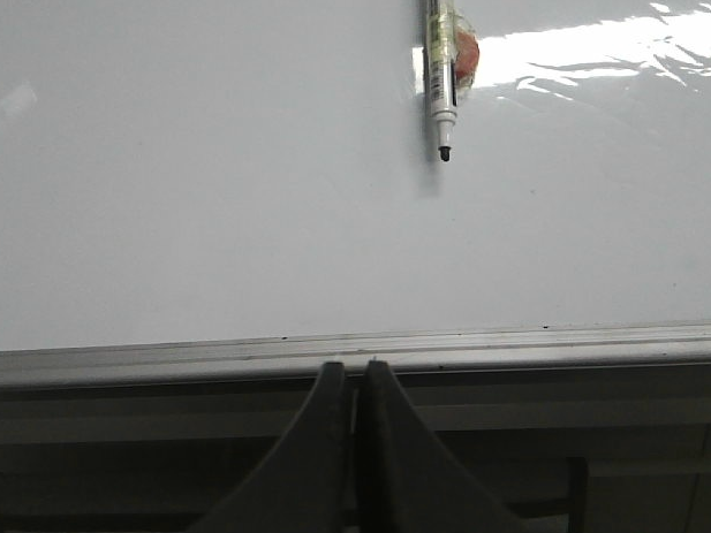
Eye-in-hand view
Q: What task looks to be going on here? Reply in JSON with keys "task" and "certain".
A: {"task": "possibly approaching the marker to pick it up", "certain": false}
Q: Work out how far point (194, 63) is from the camera's viewpoint. Answer in cm. Roughly is fine. Tell me briefly.
A: The depth at point (194, 63) is 34 centimeters.
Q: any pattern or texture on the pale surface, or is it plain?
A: It's mostly plain and glossy, with a few tiny dark specks and a streaky glare patch at the upper right.
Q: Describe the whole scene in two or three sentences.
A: A pale, glossy surface fills most of the view, with an uncapped marker near the top, tip pointing toward the camera side, and a reddish-orange item in what looks like clear wrap beside it. A bright patch of glare runs across the upper right. Below the surface's metallic-looking edge it's dark, with the dark gripper tips poking in at the bottom center.
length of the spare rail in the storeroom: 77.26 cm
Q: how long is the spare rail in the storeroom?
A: The spare rail is 77.26 cm long.
Q: Range to the marker at (443, 75) (cm)? Roughly is fine. Use a full sentence.
A: The z-distance from the camera to the marker at (443, 75) is 31 centimeters.
